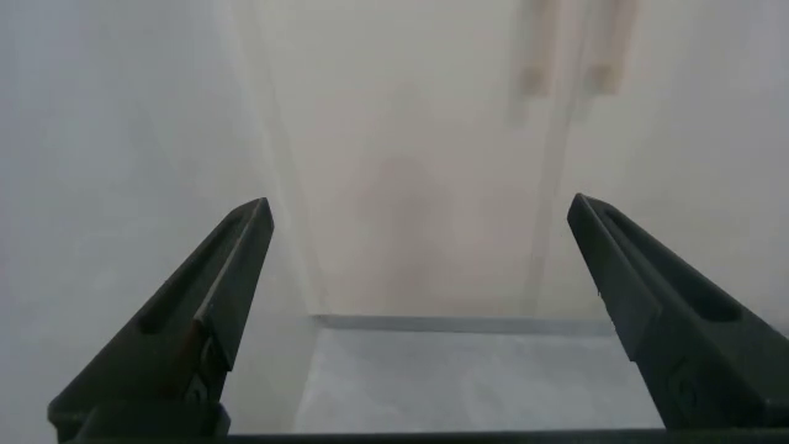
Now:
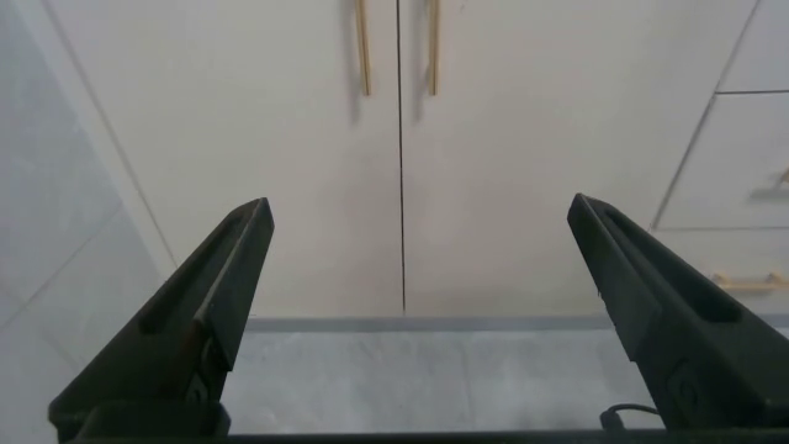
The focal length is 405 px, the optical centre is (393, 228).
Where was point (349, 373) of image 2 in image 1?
[462, 376]
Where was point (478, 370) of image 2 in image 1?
[593, 376]
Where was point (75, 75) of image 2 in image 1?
[251, 89]
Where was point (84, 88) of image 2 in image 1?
[256, 100]
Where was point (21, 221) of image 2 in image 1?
[211, 222]
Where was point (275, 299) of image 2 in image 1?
[395, 302]
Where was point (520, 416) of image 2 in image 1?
[646, 422]
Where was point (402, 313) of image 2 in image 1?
[517, 317]
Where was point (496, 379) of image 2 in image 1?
[612, 384]
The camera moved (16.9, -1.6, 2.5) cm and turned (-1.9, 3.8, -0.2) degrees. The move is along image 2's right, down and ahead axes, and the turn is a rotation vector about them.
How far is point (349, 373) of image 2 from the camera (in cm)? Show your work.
In image 1: (462, 376)
Lens distortion: small
Corrected for the turn = (462, 376) rotated by (1.9, -3.8, 0.2) degrees = (434, 360)
Shift in x = 434 − 349 = 85 px
Pixels from centre = 434 − 393 = 41 px
Depth = (focal length × move right − pixels from centre × move ahead) / shift = (405 × 16.9 − 41 × 2.5) / 85 = (6844.5 − 102.5) / 85 = 6742 / 85 = 79.3 cm
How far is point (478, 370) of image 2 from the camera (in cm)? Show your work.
In image 1: (593, 376)
Lens distortion: small
Corrected for the turn = (593, 376) rotated by (1.9, -3.8, 0.2) degrees = (558, 357)
Shift in x = 558 − 478 = 80 px
Pixels from centre = 558 − 393 = 165 px
Depth = (focal length × move right − pixels from centre × move ahead) / shift = (405 × 16.9 − 165 × 2.5) / 80 = (6844.5 − 412.5) / 80 = 6432 / 80 = 80.4 cm
